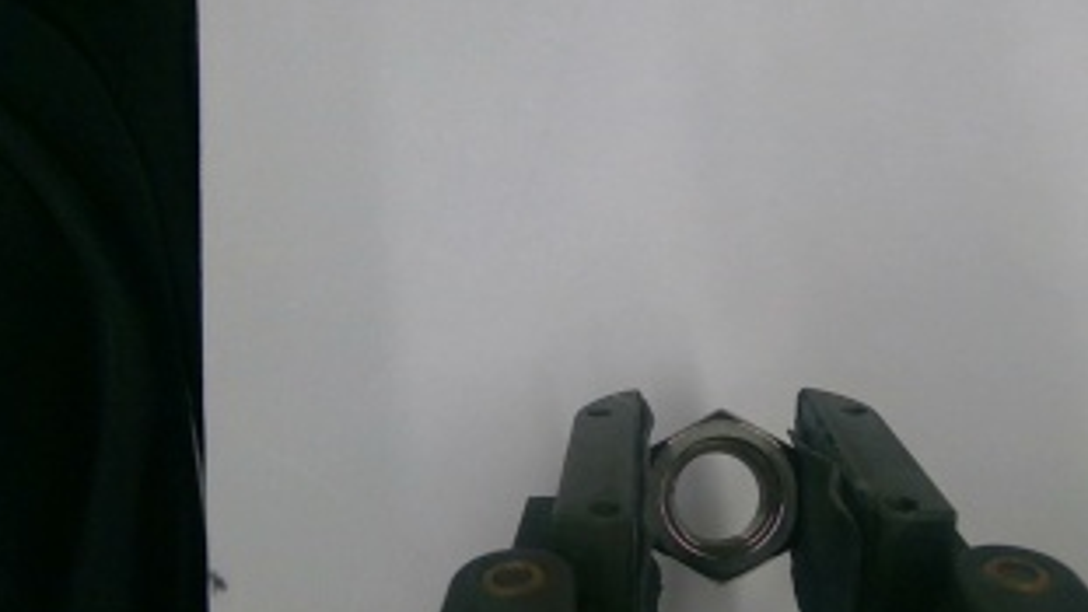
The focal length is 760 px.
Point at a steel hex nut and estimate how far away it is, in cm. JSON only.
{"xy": [722, 557], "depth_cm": 9.8}
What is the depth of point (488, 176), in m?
0.136
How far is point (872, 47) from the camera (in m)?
0.141
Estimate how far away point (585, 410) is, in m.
0.098
